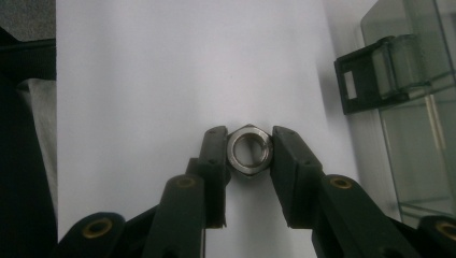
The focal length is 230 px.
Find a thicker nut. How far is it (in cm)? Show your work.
Location: (248, 131)
Edges: (250, 125), (250, 176)
Size in the image = 176 − 125 = 51 px
Physical size ≈ 1.9 cm
Distance from the camera = focal length × physical size ÷ size in the image = 230 × 1.9 ÷ 51 = 8.6 cm
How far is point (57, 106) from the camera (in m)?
0.118
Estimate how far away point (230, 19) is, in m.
0.124
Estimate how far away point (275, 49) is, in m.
0.121
